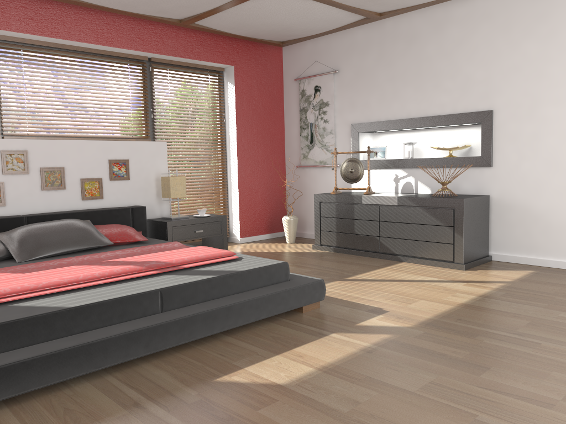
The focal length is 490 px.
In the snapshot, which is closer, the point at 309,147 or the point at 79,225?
the point at 79,225

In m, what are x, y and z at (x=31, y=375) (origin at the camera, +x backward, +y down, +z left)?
(-1.94, 0.65, 0.99)

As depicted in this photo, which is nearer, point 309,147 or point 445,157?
point 445,157

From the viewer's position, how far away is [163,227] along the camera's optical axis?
4666mm

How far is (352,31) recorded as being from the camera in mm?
5454

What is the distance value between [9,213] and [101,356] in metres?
2.52

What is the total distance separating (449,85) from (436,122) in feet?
1.19

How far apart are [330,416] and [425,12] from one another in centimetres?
423

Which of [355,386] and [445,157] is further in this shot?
[445,157]

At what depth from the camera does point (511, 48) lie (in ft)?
14.0

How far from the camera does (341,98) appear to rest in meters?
5.64

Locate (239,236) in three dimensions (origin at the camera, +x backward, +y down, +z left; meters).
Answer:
(-5.93, 0.29, 0.52)

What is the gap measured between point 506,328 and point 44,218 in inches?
140

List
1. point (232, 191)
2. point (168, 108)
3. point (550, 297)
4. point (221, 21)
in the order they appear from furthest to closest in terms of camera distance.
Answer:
point (232, 191)
point (168, 108)
point (221, 21)
point (550, 297)

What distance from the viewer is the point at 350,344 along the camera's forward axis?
8.22ft

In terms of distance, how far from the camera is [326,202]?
17.1 ft

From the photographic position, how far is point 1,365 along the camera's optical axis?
6.14ft

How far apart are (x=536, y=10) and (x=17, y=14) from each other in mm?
4353

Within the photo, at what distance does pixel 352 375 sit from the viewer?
2.14 meters

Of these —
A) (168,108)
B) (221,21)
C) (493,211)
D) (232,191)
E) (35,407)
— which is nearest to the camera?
(35,407)

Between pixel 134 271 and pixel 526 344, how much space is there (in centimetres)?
210

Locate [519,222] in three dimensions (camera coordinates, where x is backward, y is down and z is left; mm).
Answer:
(-4331, 95, -2088)

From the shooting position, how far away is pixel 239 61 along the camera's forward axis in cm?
578
